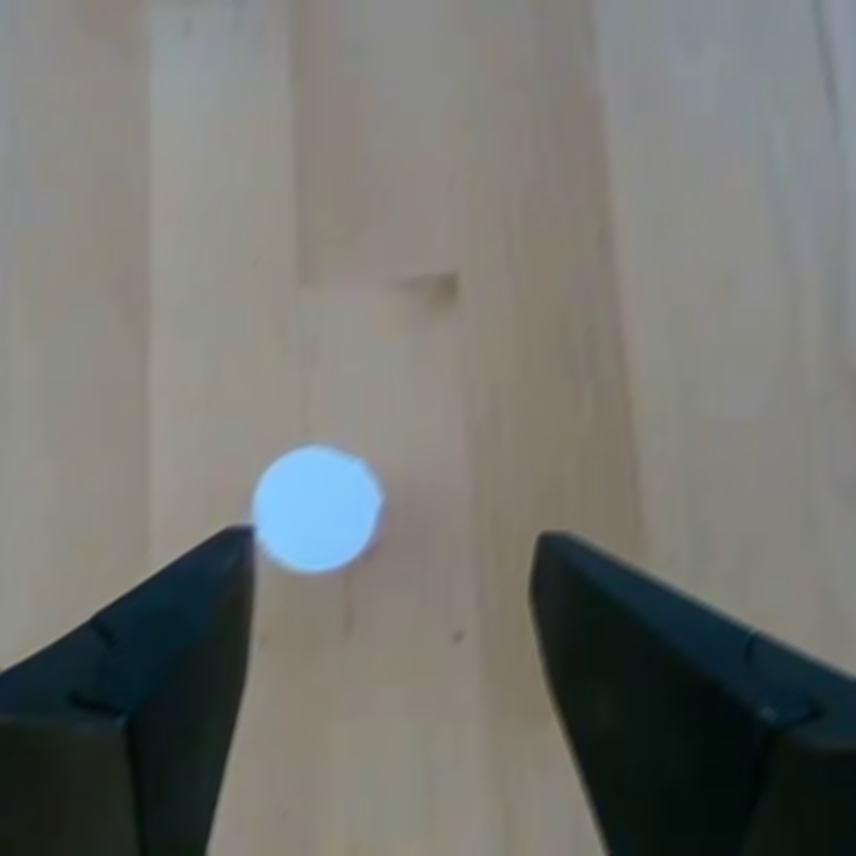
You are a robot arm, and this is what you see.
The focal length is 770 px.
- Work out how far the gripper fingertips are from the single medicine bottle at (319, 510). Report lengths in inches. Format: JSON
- {"result_in": 2.1}
